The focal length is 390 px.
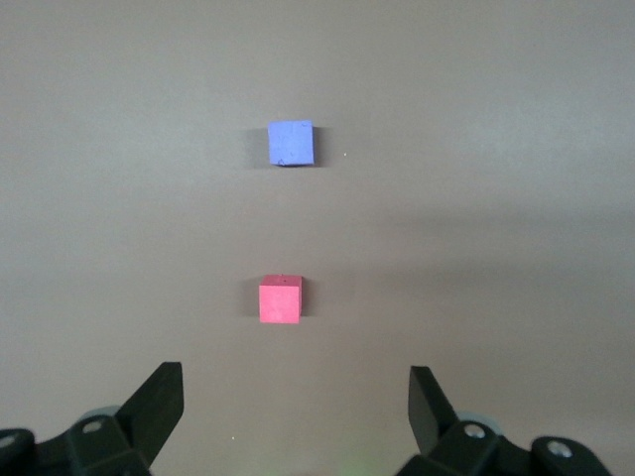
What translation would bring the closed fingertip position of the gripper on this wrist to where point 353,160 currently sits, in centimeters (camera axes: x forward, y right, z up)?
(43.9, 6.2, 19.1)

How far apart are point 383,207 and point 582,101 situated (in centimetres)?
34.2

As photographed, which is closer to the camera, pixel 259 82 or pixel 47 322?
pixel 259 82

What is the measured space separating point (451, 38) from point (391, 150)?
185 mm

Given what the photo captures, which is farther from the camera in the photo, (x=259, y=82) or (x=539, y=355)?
(x=539, y=355)

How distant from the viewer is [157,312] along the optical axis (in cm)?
65.0

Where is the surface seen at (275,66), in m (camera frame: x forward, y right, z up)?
(0.580, -0.069, 0.266)

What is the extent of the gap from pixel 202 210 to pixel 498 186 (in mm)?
473

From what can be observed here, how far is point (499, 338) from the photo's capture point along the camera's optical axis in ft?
2.132

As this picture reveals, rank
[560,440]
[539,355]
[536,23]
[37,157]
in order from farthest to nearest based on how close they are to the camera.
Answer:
[539,355] > [37,157] > [536,23] > [560,440]

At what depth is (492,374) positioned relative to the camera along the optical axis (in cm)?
66.1

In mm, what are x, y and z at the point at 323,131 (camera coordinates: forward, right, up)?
(596, 5, 172)

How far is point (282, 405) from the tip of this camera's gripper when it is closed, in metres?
0.563

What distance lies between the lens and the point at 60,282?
0.642 metres

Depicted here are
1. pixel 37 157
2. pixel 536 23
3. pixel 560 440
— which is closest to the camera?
pixel 560 440

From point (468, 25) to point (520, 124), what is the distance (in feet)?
0.550

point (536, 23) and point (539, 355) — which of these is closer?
point (536, 23)

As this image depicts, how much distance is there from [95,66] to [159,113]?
0.381ft

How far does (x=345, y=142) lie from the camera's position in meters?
0.598

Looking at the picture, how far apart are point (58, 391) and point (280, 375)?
39.8 centimetres

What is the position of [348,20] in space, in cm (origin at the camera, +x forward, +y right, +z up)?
(56.7, 4.2, 33.0)

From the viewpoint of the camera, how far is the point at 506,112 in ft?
1.925

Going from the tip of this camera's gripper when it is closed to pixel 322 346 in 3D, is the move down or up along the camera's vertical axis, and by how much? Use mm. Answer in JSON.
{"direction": "down", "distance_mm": 116}

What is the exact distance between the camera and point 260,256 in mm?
631

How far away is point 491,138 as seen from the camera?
0.594 m

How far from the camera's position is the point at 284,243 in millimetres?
627

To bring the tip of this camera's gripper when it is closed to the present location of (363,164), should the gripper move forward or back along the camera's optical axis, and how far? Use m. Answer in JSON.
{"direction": "forward", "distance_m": 0.439}
